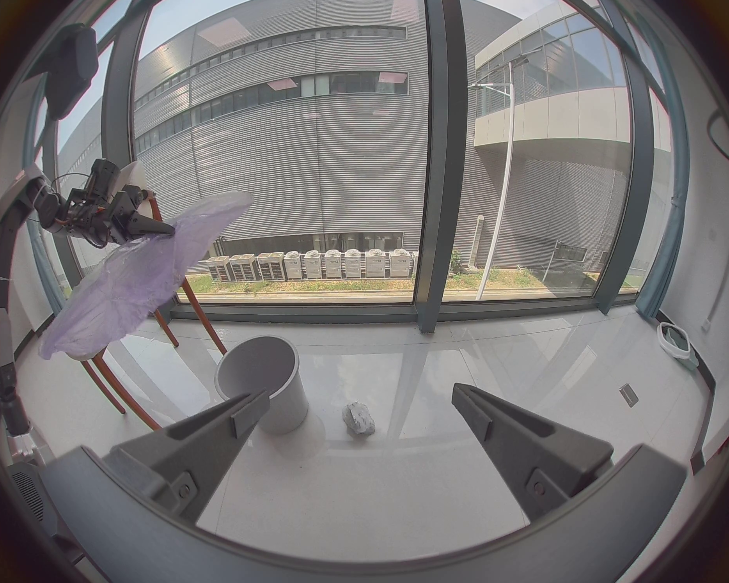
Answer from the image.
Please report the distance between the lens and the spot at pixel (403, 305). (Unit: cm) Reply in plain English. I'd say 98.6 cm.
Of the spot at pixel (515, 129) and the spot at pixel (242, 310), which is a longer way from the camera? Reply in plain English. I think the spot at pixel (242, 310).
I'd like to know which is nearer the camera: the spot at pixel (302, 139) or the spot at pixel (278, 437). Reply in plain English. That's the spot at pixel (278, 437).
